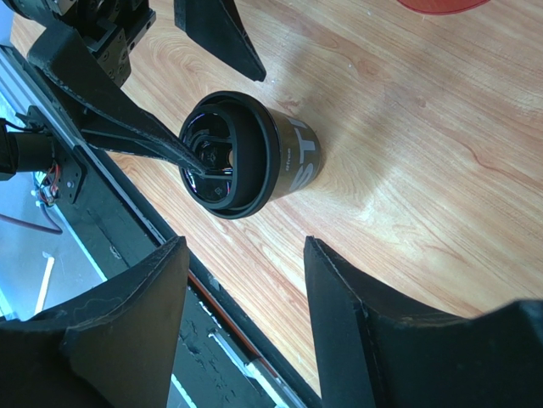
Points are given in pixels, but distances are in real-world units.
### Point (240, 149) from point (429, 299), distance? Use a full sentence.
The estimated distance from point (429, 299) to point (240, 149) is 18.5 centimeters.

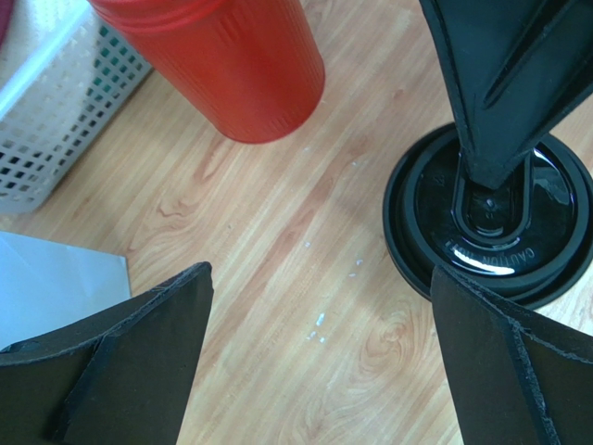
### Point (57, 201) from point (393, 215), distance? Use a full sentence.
The estimated distance from point (393, 215) to point (57, 201) is 32.4 centimeters.

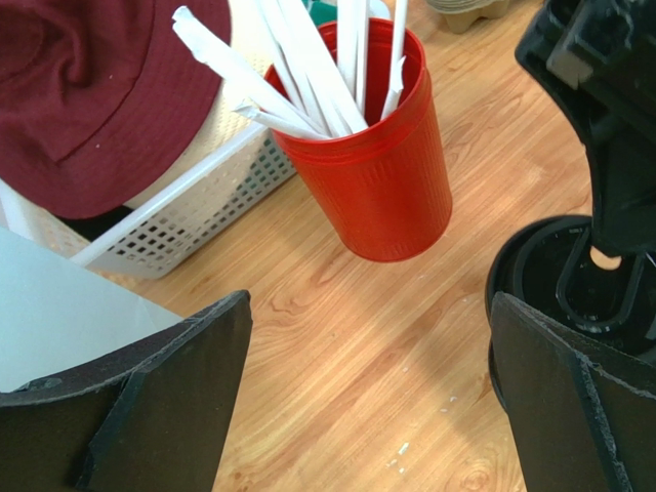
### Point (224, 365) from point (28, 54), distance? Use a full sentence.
The estimated distance from point (28, 54) to point (224, 365) is 30.4 centimeters.

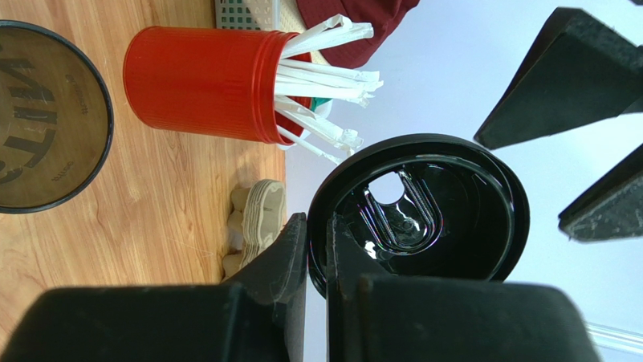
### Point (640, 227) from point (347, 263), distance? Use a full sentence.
The estimated distance from point (347, 263) to point (640, 227) is 10.4 centimeters.

